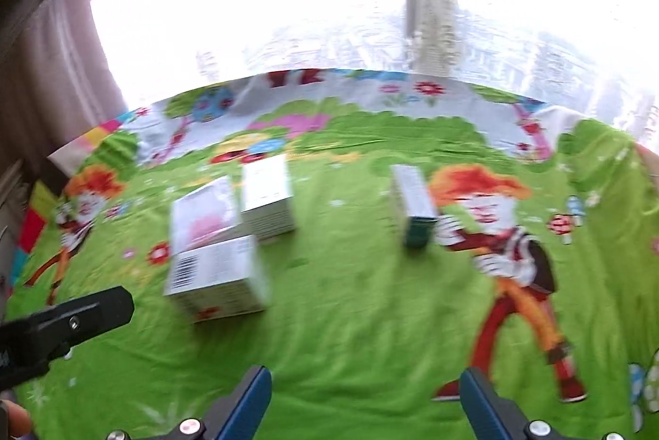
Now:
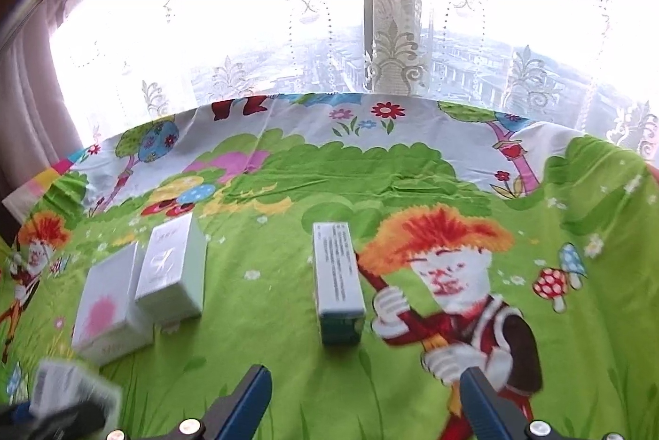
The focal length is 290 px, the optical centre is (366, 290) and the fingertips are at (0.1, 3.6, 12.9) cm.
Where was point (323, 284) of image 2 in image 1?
[409, 201]
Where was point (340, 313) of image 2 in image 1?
[423, 218]
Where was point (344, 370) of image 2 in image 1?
[419, 263]
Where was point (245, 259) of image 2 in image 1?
[328, 192]
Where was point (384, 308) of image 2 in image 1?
[441, 227]
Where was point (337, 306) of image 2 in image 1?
[421, 214]
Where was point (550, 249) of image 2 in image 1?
[560, 200]
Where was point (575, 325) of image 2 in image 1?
[579, 252]
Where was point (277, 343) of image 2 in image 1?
[367, 246]
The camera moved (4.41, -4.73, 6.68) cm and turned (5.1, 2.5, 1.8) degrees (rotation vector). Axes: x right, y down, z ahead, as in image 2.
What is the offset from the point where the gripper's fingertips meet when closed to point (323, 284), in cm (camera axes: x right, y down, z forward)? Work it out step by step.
Match in image 1: (409, 201)
Lens distortion: small
Without the rotation = (409, 201) rotated by (-5.1, -2.5, -1.8) degrees = (393, 228)
Parallax in x = 393 − 323 = 70 px
Pixels from centre = 393 − 366 = 27 px
Depth = (focal length × move right − pixels from centre × move ahead) ÷ parallax = (290 × 4.41 − 27 × 6.68) ÷ 70 = (1278.9 − 180.36) ÷ 70 = 1098.54 ÷ 70 = 15.7 cm
Right of the camera = (x − centre x) × depth ÷ focal length = (323 − 366) × 15.7 ÷ 290 = -2.3 cm
Down from the camera = (y − centre y) × depth ÷ focal length = (284 − 290) × 15.7 ÷ 290 = -0.3 cm
Offset = (right, down, depth) − fingertips = (-2.3, -0.3, 15.7) − (0.1, 3.6, 12.9) = (-2.4, -3.9, 2.8) cm
If I closed now, would that point be between the fingertips? no
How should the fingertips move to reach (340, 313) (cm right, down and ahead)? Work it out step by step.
Match in image 1: (423, 218)
Lens distortion: small
Without the rotation = (423, 218) rotated by (-5.1, -2.5, -1.8) degrees = (407, 244)
Parallax in y = 244 − 313 = -69 px
Pixels from centre = 244 − 290 = -46 px
Depth = (focal length × move down − pixels from centre × move ahead) ÷ parallax = (290 × (-4.73) − (-46) × 6.68) ÷ (-69) = (-1371.7 − (-307.28)) ÷ (-69) = -1064.42 ÷ (-69) = 15.4 cm
Right of the camera = (x − centre x) × depth ÷ focal length = (340 − 366) × 15.4 ÷ 290 = -1.4 cm
Down from the camera = (y − centre y) × depth ÷ focal length = (313 − 290) × 15.4 ÷ 290 = 1.2 cm
Offset = (right, down, depth) − fingertips = (-1.4, 1.2, 15.4) − (0.1, 3.6, 12.9) = (-1.5, -2.4, 2.5) cm
If I closed now, would that point be between the fingertips? no
